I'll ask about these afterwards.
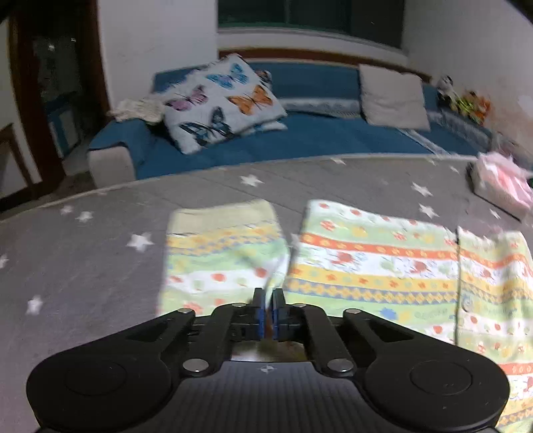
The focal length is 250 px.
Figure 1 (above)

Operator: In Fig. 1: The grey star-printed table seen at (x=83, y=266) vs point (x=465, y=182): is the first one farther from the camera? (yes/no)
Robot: No
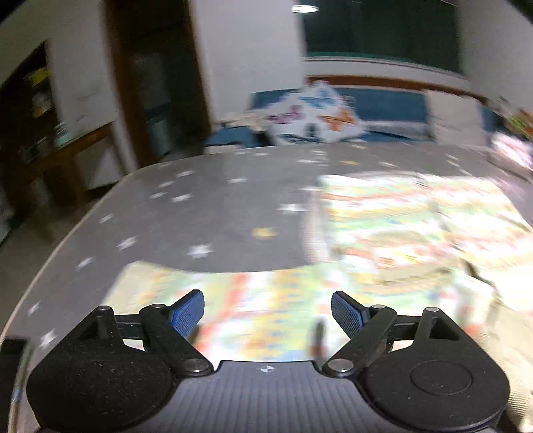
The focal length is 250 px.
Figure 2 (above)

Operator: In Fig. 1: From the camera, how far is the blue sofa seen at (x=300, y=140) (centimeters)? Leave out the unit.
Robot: 119.2
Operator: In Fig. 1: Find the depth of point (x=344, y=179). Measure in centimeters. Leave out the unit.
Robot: 31.6
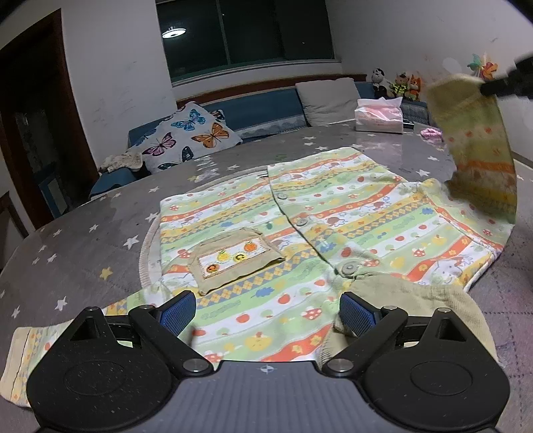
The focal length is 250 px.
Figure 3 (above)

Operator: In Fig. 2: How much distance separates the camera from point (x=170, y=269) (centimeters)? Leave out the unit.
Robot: 26.2
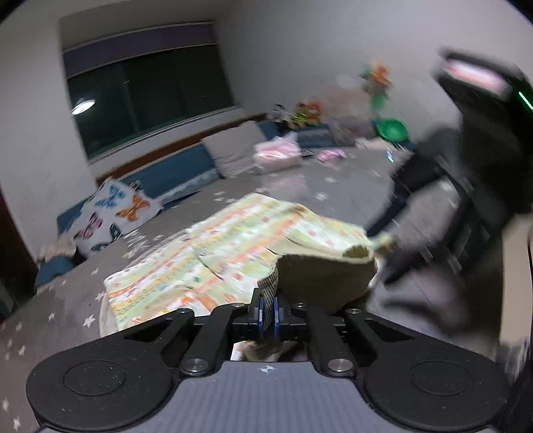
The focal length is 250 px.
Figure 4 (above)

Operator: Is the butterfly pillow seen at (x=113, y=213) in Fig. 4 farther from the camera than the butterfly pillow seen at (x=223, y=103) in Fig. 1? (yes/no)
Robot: Yes
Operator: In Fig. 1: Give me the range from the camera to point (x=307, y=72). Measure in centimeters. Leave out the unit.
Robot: 138.7
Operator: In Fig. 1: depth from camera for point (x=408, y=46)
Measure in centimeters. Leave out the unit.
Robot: 181.8
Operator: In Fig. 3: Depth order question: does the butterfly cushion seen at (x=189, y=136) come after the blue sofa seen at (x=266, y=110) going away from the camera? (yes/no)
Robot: No
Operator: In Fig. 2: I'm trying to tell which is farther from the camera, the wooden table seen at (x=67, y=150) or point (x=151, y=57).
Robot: point (x=151, y=57)
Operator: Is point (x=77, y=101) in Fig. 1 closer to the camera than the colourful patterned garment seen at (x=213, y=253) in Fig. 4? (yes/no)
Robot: No
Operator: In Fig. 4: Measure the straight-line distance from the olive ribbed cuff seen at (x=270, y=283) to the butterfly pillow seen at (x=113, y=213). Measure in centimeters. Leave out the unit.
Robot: 157.5
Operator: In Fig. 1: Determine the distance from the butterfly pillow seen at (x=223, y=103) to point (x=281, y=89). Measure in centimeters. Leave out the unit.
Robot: 52.8
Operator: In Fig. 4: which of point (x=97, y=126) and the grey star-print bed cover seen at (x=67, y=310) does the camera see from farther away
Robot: point (x=97, y=126)
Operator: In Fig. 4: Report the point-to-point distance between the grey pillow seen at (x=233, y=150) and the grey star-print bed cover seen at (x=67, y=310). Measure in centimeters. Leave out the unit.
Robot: 195.8
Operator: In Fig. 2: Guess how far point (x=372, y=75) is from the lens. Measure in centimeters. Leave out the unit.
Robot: 192.7
